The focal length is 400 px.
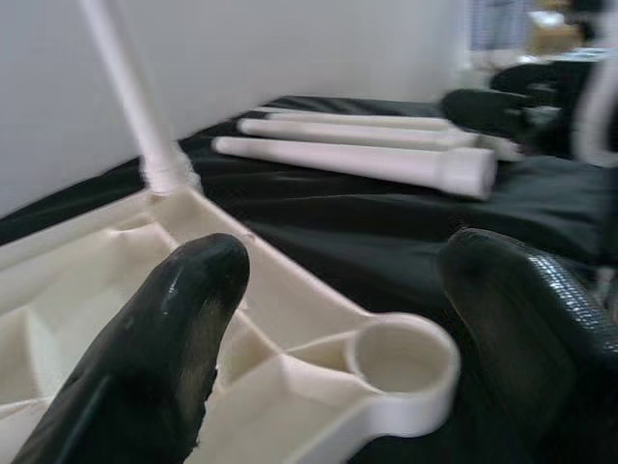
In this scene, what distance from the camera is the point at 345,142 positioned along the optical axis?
53.8 cm

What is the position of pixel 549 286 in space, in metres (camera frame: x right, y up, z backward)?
(0.040, -0.010, -0.066)

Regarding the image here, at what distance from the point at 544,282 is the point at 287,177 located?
443 millimetres

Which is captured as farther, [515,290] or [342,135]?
[342,135]

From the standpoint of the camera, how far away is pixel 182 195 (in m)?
0.413

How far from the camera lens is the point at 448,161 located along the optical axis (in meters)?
0.394

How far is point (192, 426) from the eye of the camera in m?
0.069

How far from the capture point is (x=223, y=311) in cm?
8.3

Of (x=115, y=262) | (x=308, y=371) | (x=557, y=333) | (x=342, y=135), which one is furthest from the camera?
(x=342, y=135)

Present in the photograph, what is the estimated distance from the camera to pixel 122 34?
0.355 metres

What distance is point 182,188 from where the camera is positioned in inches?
16.29

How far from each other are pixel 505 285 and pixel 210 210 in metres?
0.344

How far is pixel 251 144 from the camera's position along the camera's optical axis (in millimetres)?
545

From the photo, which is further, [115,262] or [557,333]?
[115,262]

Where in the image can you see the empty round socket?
(406,353)

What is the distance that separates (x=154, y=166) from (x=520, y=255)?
38.8 cm

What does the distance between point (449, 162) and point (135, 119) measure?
1.025 ft

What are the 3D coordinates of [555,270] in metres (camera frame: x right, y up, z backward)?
(0.043, -0.007, -0.069)
